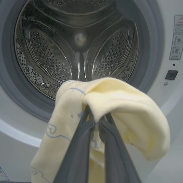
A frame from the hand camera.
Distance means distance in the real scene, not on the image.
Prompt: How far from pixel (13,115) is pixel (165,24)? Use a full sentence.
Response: The distance of pixel (165,24) from pixel (13,115) is about 0.350 m.

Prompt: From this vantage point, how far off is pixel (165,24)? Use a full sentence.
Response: From the viewpoint of this photo, pixel (165,24) is 0.201 m away.

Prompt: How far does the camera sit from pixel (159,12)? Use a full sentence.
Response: From where the picture was taken, pixel (159,12) is about 0.189 m away.

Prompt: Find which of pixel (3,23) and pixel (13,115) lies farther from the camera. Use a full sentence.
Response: In terms of distance to the camera, between pixel (3,23) and pixel (13,115) the larger belongs to pixel (13,115).

